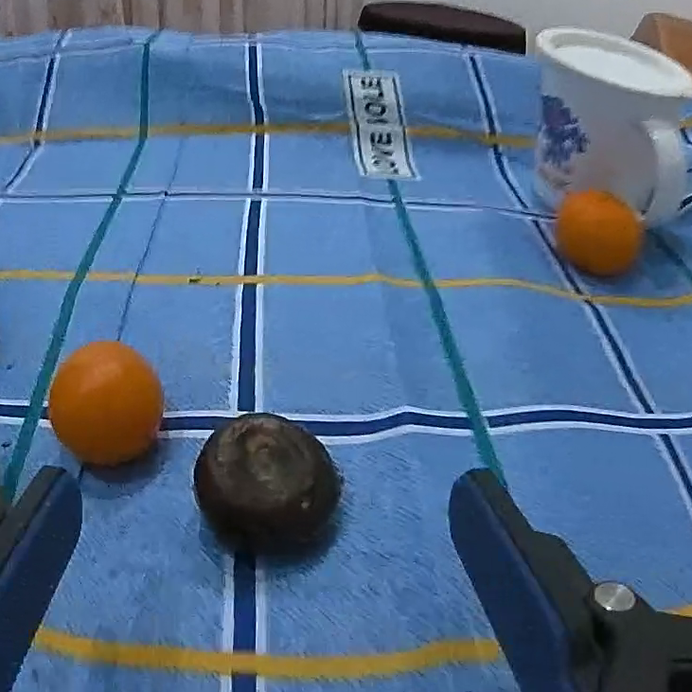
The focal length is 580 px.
object width the dark round fruit at (263, 477) (cm) ... 3.7
farther one between the dark round fruit at (263, 477) and the white mug at (611, 97) ... white mug
straight-line distance the white mug at (611, 97) to the dark round fruit at (263, 477) (cm) ... 25.1
